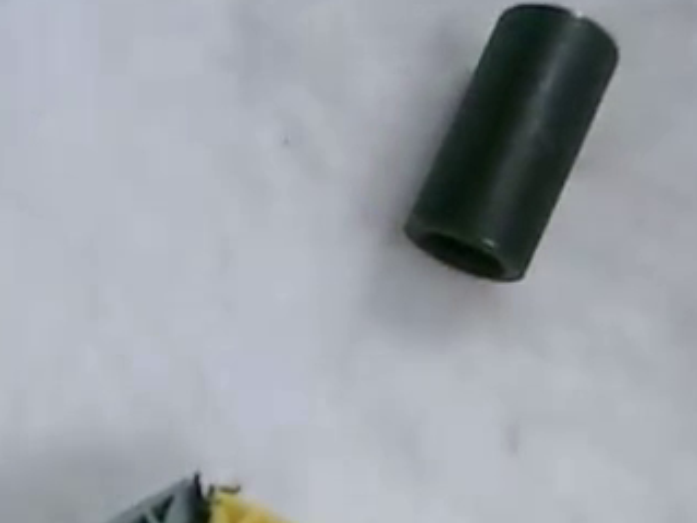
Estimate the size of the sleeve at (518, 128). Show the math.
True size: about 3.7 cm
Edge pixels: (457, 267), (570, 11)
Size in the image = sqrt((570 - 457)^2 + (267 - 11)^2) = 280 px
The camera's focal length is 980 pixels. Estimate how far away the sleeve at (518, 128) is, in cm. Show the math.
Depth = focal length * true size / size in the image = 980 * 3.7 / 280 = 12.9 cm
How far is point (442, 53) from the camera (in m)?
0.14
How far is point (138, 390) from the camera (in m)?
0.14
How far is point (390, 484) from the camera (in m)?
0.14
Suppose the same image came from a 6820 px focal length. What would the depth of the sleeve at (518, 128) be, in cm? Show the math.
Depth = focal length * true size / size in the image = 6820 * 3.7 / 280 = 90.1 cm
